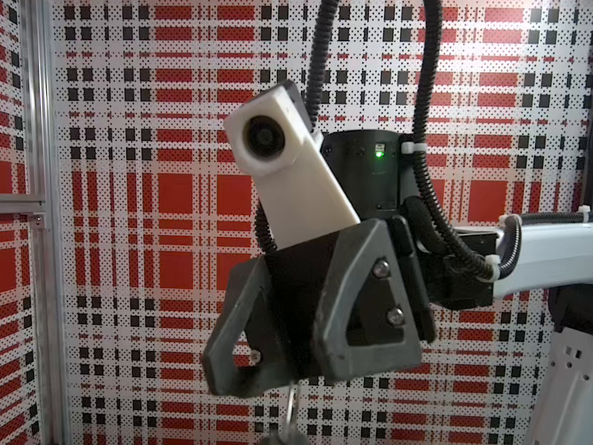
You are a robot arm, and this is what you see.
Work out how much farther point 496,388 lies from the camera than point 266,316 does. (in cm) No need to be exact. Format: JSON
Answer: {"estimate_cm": 52}
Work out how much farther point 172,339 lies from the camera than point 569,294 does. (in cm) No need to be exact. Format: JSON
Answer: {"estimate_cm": 32}
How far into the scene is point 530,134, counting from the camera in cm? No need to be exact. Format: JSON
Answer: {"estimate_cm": 68}
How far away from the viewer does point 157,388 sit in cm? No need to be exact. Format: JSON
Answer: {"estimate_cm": 71}
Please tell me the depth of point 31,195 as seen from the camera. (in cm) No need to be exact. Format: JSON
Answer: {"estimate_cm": 63}
